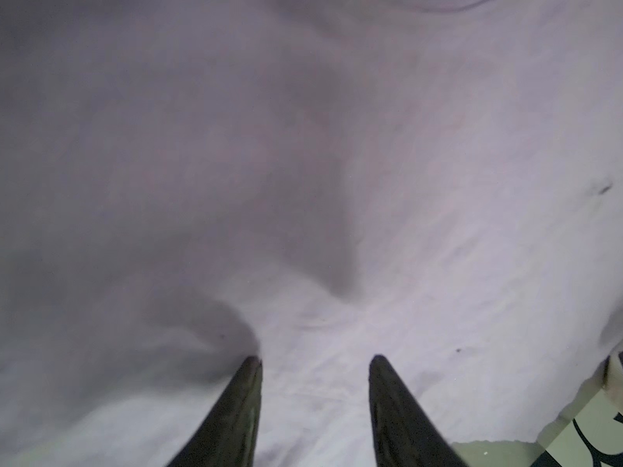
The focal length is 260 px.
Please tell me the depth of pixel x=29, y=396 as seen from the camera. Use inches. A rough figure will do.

3 inches

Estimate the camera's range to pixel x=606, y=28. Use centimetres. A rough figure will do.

11 centimetres

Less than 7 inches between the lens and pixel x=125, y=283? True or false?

True

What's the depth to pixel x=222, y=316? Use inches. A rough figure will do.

4 inches

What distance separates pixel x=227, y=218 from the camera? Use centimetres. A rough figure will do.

8 centimetres

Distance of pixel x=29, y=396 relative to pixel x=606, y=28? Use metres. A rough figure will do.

0.24 metres

